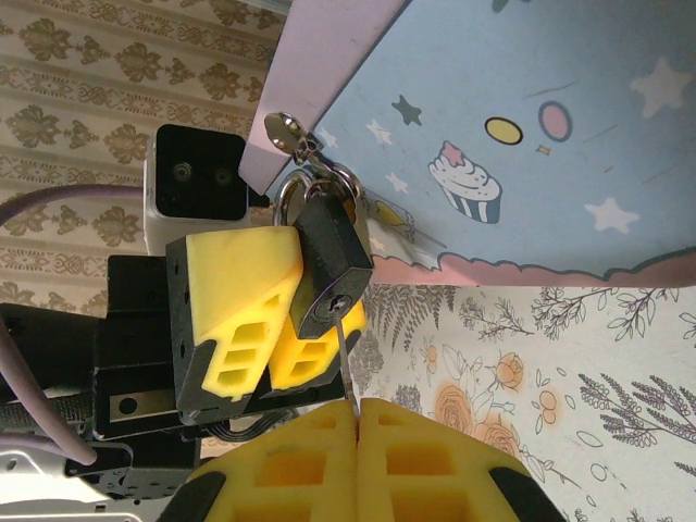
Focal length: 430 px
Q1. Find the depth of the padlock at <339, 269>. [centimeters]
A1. 10.4 cm

